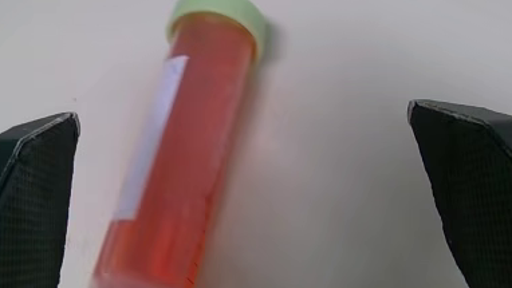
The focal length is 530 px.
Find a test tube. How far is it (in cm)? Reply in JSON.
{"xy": [146, 267], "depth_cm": 14.0}
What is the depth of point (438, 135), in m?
0.091
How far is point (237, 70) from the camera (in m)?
0.177
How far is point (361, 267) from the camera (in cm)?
14.9
